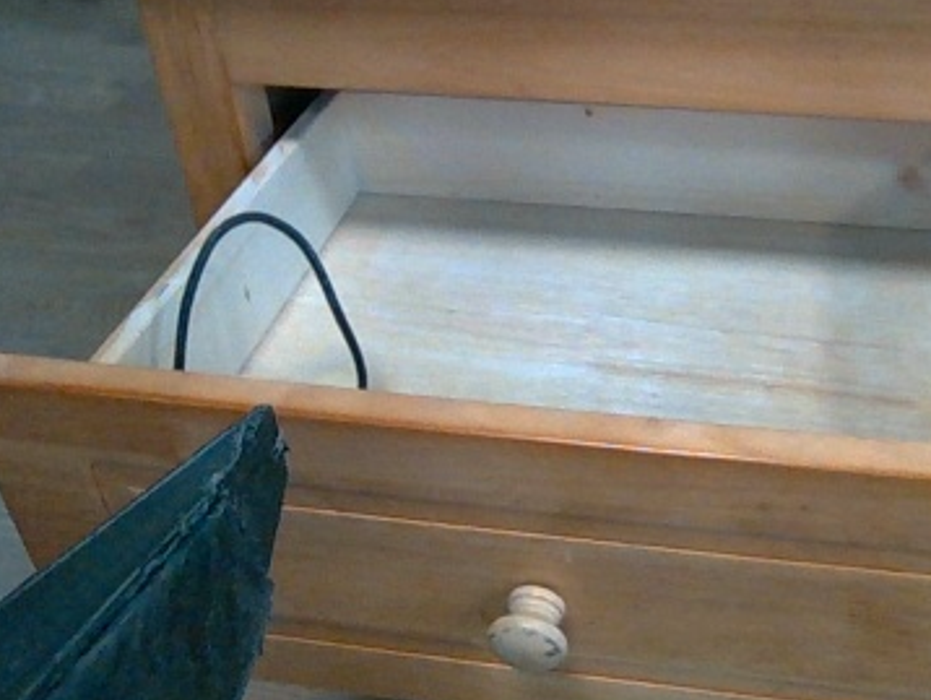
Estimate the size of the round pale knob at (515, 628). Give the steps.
Physical size: about 2.1 cm
Opposite edges: (490, 628), (560, 628)
Apparent size = 560 - 490 = 70 px
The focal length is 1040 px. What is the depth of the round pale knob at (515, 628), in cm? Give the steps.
Depth = focal length * physical size / apparent size = 1040 * 2.1 / 70 = 31.2 cm
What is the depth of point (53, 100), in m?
1.42
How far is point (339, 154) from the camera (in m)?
0.56
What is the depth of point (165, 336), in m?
0.40
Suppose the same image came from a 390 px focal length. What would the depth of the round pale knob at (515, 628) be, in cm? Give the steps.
Depth = focal length * physical size / apparent size = 390 * 2.1 / 70 = 11.7 cm
